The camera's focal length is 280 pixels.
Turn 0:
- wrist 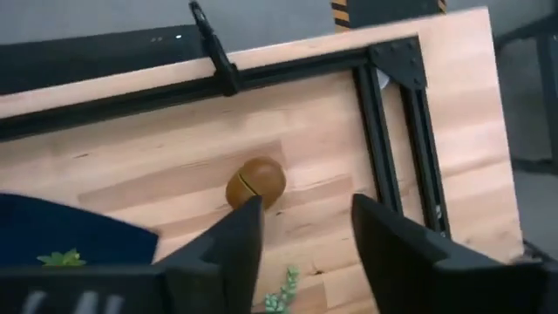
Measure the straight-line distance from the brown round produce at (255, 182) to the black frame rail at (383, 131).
0.161 m
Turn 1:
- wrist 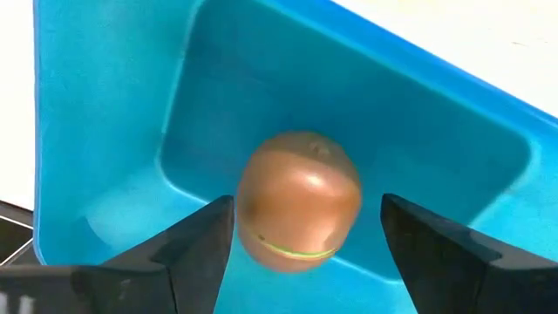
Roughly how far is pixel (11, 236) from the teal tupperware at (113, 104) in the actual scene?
0.139 m
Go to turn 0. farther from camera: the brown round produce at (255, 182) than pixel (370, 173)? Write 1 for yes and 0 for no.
0
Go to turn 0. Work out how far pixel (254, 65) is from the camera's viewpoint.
0.316 m
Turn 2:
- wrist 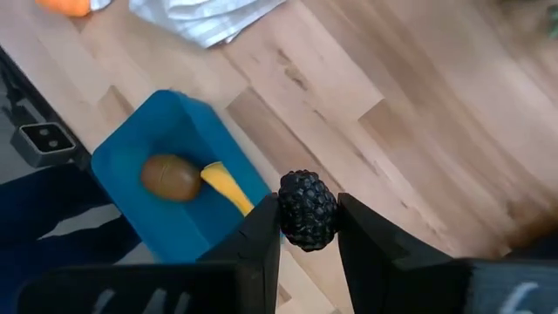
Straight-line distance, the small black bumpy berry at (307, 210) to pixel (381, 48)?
0.224 m
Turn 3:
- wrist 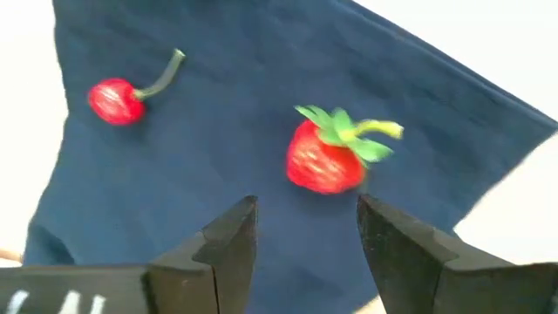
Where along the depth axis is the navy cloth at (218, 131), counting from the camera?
0.146 m
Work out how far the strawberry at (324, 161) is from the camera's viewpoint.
0.113 m
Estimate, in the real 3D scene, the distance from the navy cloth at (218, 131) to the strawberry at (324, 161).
0.062 m
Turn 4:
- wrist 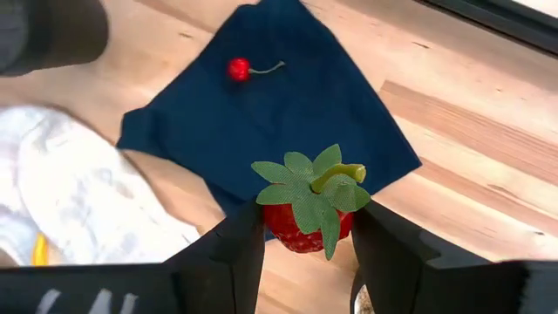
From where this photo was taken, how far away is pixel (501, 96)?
0.256 m
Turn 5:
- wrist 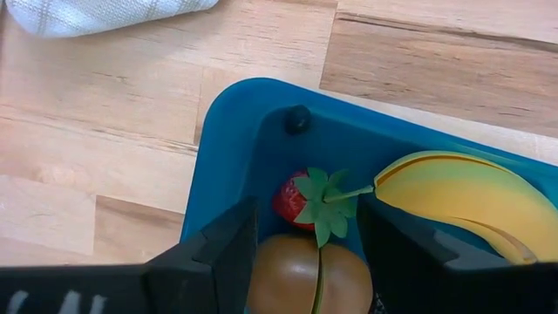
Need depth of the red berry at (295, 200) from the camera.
0.137 m
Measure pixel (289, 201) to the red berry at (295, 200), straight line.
0.003 m
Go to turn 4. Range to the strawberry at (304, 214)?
0.091 m
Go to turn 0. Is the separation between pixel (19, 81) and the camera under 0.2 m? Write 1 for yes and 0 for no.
0
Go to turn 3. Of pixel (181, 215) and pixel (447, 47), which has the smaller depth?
Pixel (447, 47)
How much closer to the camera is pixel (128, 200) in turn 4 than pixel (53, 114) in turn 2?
0.052 m
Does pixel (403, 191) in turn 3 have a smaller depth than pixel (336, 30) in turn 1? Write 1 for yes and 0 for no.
0
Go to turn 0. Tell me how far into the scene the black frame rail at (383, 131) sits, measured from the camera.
0.329 m
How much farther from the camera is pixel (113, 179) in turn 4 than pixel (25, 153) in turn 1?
0.149 m
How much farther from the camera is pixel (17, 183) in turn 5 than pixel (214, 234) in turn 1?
0.092 m
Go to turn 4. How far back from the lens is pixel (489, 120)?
0.262 m
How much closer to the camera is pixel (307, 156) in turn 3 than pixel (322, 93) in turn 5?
0.036 m
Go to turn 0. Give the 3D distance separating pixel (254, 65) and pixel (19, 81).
0.251 m
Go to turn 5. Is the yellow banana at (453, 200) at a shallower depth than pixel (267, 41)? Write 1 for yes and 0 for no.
1
